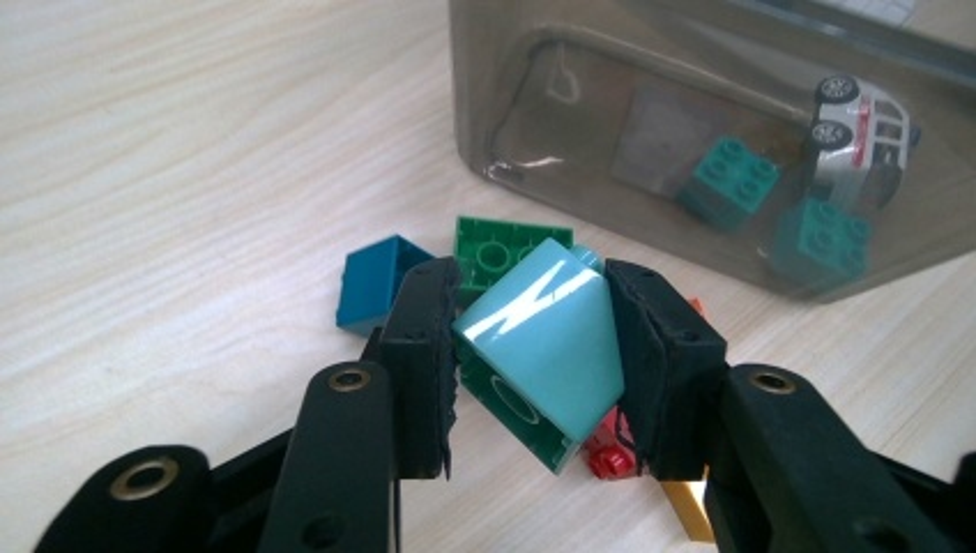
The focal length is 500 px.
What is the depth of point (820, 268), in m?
0.201
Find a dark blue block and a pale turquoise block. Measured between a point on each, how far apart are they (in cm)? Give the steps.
Dark blue block: pixel (376, 279), depth ≈ 18.7 cm
Pale turquoise block: pixel (542, 346), depth ≈ 9.6 cm
Gap in the image plane ≈ 5.3 cm
Depth gap = 18.7 - 9.6 = 9.1 cm
Total distance = √(gap in the image plane² + depth gap²) = √(5.3² + 9.1²) = 10.5 cm
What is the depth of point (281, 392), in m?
0.191
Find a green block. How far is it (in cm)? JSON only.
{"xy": [496, 245], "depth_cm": 20.2}
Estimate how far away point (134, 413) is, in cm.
18.3
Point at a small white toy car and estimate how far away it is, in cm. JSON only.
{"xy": [864, 123], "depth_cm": 13.3}
